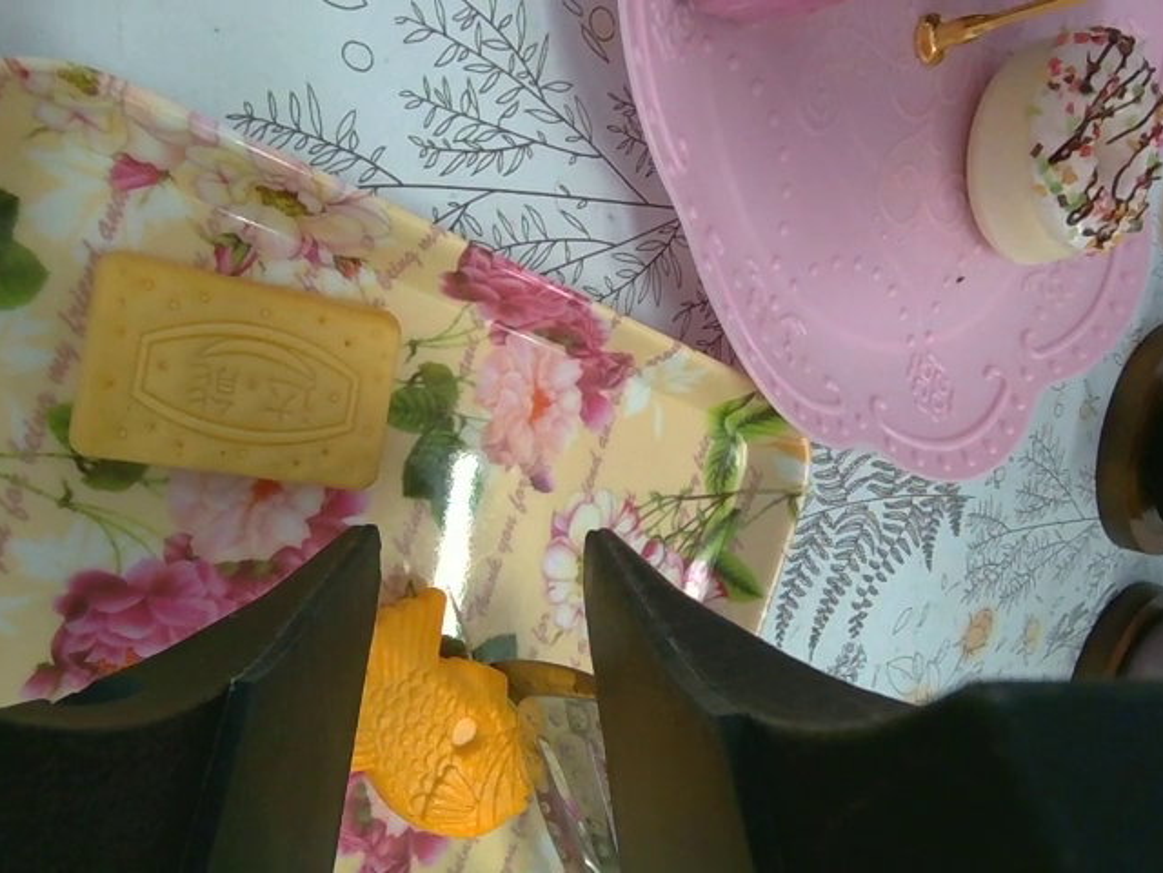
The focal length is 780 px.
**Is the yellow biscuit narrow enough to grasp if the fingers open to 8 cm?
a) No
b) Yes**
b) Yes

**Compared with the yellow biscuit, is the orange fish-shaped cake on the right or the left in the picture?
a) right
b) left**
a) right

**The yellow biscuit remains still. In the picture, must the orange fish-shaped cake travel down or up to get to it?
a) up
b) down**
a) up

